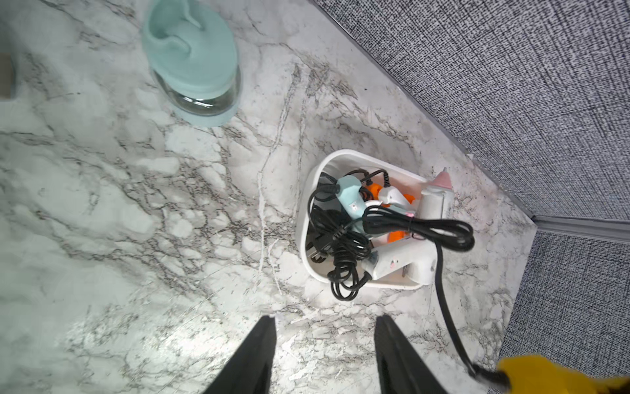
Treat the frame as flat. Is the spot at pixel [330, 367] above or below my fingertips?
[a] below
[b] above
a
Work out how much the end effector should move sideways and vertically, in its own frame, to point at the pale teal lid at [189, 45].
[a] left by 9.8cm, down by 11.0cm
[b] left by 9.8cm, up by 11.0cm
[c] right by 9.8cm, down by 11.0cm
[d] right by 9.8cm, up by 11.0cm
b
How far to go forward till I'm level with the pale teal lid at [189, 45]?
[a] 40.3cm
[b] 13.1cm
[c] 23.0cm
b
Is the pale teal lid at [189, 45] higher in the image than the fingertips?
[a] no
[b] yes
b
